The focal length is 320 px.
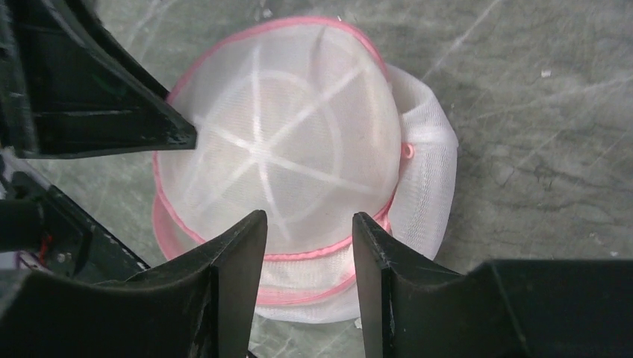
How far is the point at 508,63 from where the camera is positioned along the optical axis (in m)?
0.179

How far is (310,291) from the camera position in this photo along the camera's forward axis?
183 mm

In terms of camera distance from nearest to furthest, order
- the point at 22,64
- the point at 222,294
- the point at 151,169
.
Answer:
the point at 222,294 < the point at 22,64 < the point at 151,169

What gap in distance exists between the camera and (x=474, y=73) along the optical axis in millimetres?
187

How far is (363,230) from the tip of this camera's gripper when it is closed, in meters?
0.041

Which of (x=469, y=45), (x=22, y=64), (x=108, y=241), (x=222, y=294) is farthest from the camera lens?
(x=108, y=241)

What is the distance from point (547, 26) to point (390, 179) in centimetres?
11.9

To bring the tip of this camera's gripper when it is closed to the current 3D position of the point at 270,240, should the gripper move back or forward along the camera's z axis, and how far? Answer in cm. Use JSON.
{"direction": "forward", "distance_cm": 4.1}

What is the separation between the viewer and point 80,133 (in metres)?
0.175

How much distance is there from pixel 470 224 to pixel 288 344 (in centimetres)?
15.5

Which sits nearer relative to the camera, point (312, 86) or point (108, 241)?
point (312, 86)

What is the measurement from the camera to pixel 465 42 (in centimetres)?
19.0

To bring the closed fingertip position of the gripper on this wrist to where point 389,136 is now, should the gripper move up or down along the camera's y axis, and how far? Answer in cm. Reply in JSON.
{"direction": "up", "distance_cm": 3.9}

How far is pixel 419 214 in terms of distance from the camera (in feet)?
0.531

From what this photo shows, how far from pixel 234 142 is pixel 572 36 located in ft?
0.622

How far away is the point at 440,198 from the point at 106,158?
361mm

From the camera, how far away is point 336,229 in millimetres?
180

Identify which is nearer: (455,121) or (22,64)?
(22,64)

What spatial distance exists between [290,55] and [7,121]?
0.464 feet

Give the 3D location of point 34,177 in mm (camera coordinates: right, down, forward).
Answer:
(-387, -1, 431)

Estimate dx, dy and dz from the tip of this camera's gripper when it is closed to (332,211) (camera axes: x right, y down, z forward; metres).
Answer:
(0.011, 0.000, 0.028)

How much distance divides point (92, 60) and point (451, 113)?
0.198 metres

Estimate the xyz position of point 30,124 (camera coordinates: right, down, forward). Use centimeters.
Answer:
(-14.3, -2.6, 15.7)

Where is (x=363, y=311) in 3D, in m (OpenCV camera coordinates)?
(0.014, 0.046, 0.111)

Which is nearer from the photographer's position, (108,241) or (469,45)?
(469,45)

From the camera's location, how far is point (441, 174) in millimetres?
159

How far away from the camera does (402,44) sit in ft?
0.682
